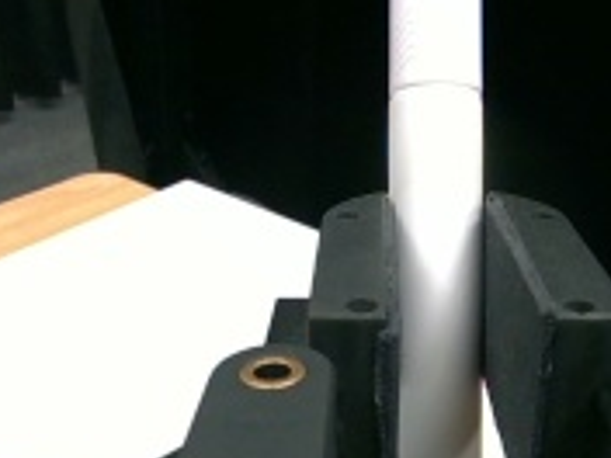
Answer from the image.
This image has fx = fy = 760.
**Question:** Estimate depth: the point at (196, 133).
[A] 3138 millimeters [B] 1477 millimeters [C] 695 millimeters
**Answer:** B

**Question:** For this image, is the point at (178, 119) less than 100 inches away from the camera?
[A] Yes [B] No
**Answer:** A

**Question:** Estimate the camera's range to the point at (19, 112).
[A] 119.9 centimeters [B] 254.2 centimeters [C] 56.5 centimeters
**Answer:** B

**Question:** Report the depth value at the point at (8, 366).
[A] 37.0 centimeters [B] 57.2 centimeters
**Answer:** A

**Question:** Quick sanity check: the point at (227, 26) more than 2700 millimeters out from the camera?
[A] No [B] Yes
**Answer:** A

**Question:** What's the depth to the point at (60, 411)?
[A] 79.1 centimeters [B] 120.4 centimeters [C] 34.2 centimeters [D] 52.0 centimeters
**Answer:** C

